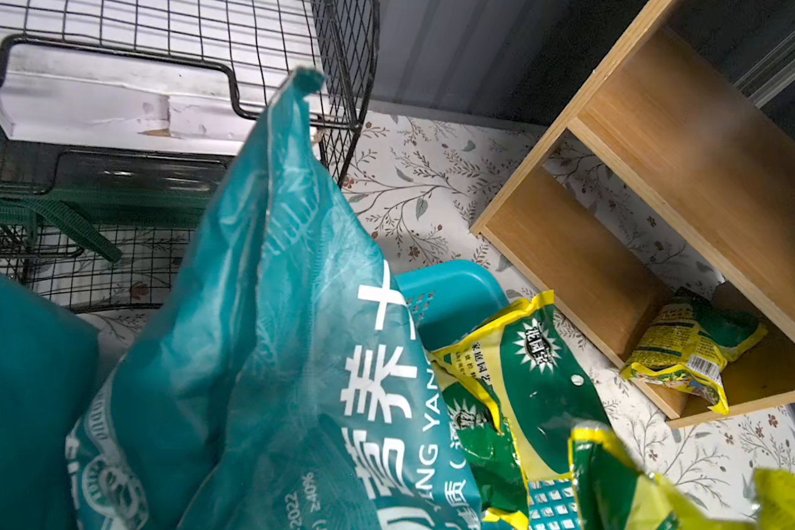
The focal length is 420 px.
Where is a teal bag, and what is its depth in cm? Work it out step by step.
Position in the image: (295, 433)
Edges: (75, 497), (428, 364)
Apparent size = √((428 - 75)² + (497 - 364)²) = 377 px
Actual size ≈ 12.2 cm
Depth = focal length × actual size / apparent size = 420 × 12.2 / 377 = 13.6 cm
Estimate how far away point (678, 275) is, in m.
0.590
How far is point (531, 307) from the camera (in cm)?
28.7
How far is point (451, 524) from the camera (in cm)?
15.8
